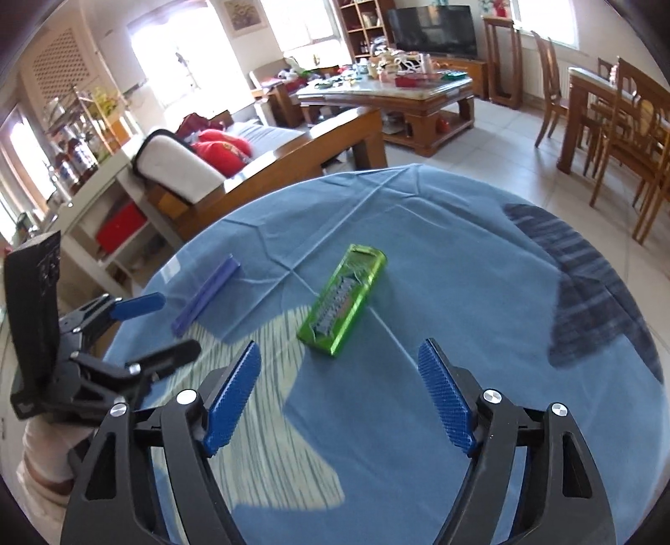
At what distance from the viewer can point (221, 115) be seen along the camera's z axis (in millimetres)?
2201

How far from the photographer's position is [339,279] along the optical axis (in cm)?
18.1

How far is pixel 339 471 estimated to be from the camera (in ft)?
0.397

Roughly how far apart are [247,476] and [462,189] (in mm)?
294

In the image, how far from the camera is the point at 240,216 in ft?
0.937

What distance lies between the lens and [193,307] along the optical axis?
22.5 cm

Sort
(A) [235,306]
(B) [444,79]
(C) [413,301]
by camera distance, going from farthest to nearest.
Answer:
(B) [444,79], (A) [235,306], (C) [413,301]

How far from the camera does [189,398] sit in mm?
67

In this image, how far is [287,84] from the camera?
2.323 m

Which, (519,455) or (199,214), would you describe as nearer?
(519,455)

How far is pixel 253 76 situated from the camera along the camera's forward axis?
247.8cm

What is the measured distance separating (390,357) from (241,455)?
11.9cm

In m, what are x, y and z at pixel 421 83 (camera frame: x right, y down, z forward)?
(0.602, -1.392, 1.368)

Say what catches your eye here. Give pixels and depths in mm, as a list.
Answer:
- green gum pack [344,300]: 172 mm

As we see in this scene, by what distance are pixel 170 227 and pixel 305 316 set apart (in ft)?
3.216

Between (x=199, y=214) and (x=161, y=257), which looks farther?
(x=161, y=257)

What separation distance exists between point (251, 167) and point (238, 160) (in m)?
0.216

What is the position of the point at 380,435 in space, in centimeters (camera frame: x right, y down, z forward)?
(2.5, 8.9, 12.9)
